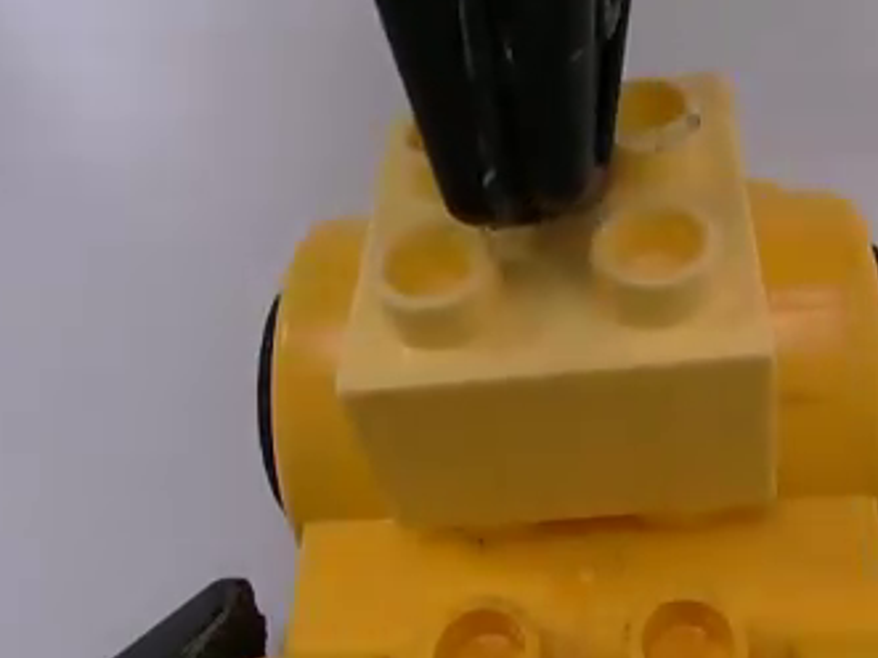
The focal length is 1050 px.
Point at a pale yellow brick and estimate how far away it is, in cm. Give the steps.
Position in the image: (566, 428)
Edge pixels: (349, 321), (764, 291)
Apparent span = √((764 − 349)² + (321 − 291)²) = 416 px
Actual span ≈ 3.2 cm
Distance = focal length × actual span / apparent span = 1050 × 3.2 / 416 = 8.1 cm
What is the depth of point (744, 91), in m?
0.163
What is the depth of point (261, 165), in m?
0.160
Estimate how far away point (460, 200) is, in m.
0.077
